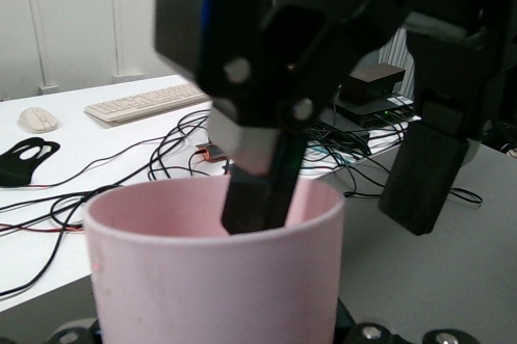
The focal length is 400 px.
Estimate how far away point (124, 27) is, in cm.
223.6
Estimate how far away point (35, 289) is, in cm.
54.7
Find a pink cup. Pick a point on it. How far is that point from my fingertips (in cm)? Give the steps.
Where the fingertips would meet: at (232, 309), depth ≈ 16.4 cm
Pink cup: at (214, 316), depth ≈ 8.3 cm
Forward = object depth − fingertip depth = 8.3 − 16.4 = -8.1 cm
Right of the fingertips ≈ 0.1 cm
Down from the fingertips ≈ -2.9 cm
Distance = √(forward² + right² + down²) = √((-8.1)² + 0.1² + (-2.9)²) = 8.6 cm
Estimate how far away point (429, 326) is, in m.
0.556
